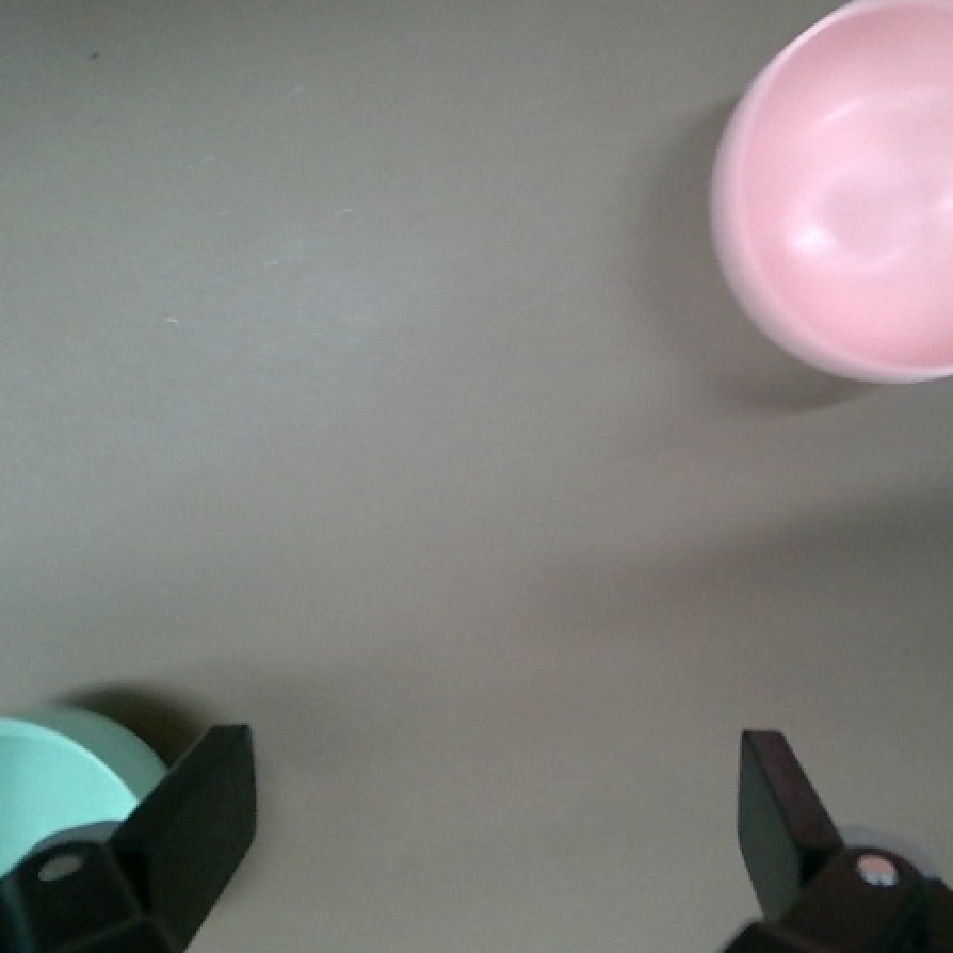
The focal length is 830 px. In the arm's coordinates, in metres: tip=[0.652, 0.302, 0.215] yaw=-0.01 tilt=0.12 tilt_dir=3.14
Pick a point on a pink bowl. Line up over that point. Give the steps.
Pink bowl: at (922, 195)
Spot straight below the gripper: (590, 523)
Gap right in the picture ≈ 0.137 m
Gap up in the picture ≈ 0.140 m
Picture right, in the arm's axes = (cos(yaw), sin(yaw)) = (cos(-0.01), sin(-0.01)) = (1.000, -0.010)
Picture up, in the arm's axes = (-sin(yaw), cos(yaw)) = (0.010, 1.000)
Move = gap right × picture right + gap up × picture up = 0.137 × (1.000, -0.010) + 0.140 × (0.010, 1.000) = (0.138, 0.139) m
Goal = tip + move = (0.652, 0.302) + (0.138, 0.139) = (0.790, 0.441) m
Length of the move = √(0.138² + 0.139²) = 0.196 m
Lined up to begin with (within 0.02 m)? 0.196 ≥ 0.02, so no
